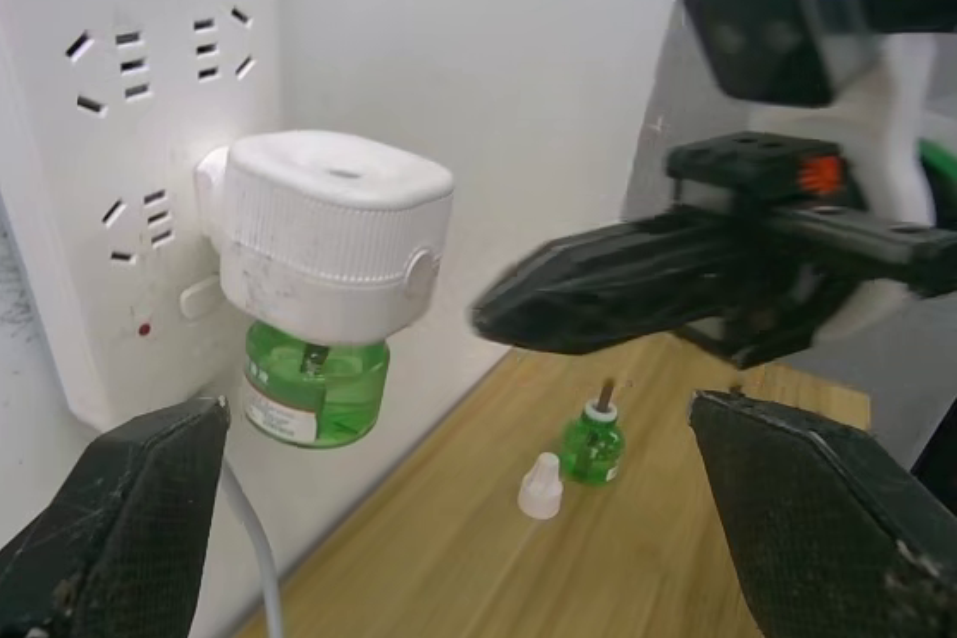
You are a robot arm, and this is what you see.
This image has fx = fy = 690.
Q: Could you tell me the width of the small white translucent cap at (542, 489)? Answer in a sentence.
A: The width across the small white translucent cap at (542, 489) works out to 2.5 cm.
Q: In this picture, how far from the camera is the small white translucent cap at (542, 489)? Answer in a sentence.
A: The estimated depth of the small white translucent cap at (542, 489) from the camera is 41.6 cm.
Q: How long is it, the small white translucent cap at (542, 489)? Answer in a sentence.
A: The span of the small white translucent cap at (542, 489) along its longest direction is 4.1 cm.
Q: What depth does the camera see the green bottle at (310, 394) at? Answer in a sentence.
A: From where the picture was taken, the green bottle at (310, 394) is about 19.8 cm away.
